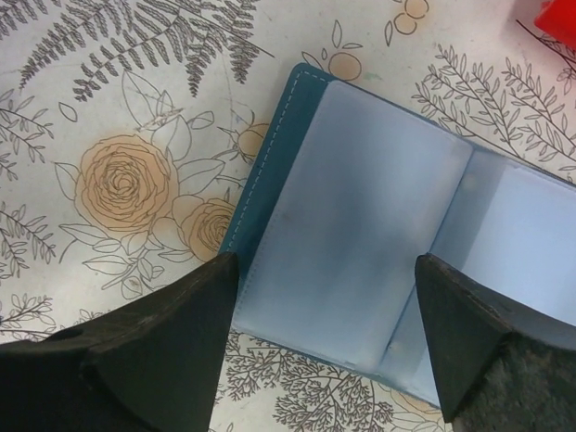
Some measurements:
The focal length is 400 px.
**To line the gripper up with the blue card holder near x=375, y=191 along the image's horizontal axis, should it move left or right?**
right

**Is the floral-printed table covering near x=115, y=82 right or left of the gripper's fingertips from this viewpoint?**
left

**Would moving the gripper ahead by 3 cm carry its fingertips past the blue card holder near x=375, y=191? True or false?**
true

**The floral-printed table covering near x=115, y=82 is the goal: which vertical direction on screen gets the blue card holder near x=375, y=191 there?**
up

